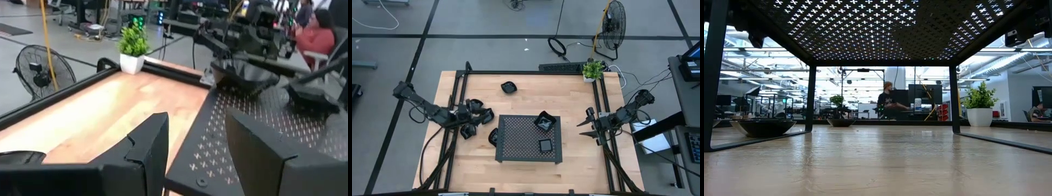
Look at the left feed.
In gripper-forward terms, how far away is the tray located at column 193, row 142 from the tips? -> The tray located at column 193, row 142: 3.8in.
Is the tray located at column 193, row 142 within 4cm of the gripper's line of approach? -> no
